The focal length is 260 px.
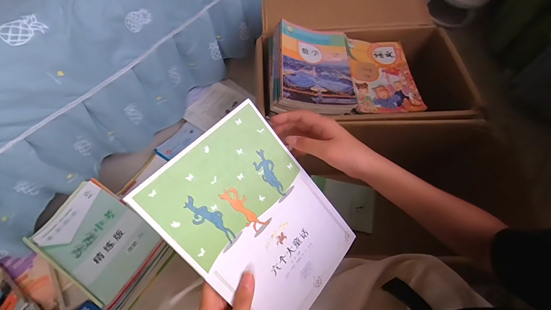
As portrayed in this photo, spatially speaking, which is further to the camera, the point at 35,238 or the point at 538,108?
the point at 538,108

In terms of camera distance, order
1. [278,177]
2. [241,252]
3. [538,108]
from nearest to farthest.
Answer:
[241,252] < [278,177] < [538,108]

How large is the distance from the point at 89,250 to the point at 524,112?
1.41 m

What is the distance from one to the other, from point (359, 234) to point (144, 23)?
2.803ft

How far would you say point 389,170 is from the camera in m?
0.32

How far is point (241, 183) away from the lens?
304 millimetres

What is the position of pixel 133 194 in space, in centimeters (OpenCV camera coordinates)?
(-13.2, 3.7, 24.5)

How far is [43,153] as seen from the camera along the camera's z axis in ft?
2.11

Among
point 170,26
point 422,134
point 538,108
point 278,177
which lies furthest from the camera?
point 538,108

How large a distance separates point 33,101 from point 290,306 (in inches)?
26.64

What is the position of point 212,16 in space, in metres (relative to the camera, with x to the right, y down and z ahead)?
(-0.208, -0.459, 0.873)

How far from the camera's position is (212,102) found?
100.5 centimetres

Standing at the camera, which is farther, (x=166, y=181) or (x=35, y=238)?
(x=35, y=238)

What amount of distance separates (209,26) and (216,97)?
254mm

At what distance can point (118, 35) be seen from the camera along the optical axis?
0.65 m

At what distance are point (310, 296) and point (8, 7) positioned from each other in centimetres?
76.8

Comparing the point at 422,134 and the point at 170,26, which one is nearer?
the point at 422,134

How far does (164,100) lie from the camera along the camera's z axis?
0.87 metres

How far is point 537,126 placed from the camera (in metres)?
0.92

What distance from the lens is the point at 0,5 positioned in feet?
1.72

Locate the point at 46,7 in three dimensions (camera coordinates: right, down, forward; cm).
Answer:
(-47.2, -30.5, 54.5)

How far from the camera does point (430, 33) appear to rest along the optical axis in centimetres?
74.2

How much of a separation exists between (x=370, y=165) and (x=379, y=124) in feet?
1.37
